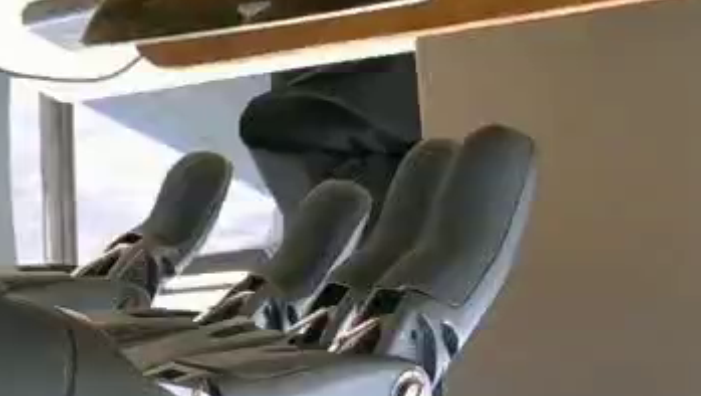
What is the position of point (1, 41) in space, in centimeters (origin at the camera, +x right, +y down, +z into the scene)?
(-20.7, -9.3, 50.8)

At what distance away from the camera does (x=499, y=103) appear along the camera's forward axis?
0.320 meters

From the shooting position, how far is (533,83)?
321mm

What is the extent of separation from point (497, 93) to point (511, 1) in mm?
161

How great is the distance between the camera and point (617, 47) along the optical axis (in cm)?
32.1

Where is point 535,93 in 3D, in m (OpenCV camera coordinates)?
(0.068, -0.039, 0.319)

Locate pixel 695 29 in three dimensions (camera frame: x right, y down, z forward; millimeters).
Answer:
(128, -63, 317)

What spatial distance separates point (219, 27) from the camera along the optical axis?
0.122 metres

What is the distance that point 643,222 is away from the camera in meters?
0.288

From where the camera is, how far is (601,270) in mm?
283

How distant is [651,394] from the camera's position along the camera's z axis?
26.2 centimetres

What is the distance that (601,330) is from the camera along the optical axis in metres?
0.274

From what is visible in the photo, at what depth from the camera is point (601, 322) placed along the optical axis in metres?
0.275
